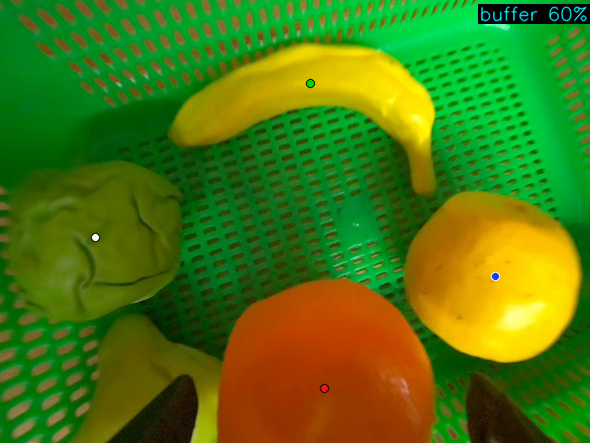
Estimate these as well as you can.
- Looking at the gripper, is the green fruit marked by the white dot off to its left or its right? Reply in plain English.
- That's left.
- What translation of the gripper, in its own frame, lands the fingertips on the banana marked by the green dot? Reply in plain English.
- Move the gripper 0.008 metres left, 0.074 metres up and 0.122 metres forward.
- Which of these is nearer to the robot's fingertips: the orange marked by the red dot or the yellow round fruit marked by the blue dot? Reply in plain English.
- Should be the orange.
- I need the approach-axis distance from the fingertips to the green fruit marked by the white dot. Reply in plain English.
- Approximately 0.045 metres.
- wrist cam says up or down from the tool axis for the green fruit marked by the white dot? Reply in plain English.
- I'd say up.
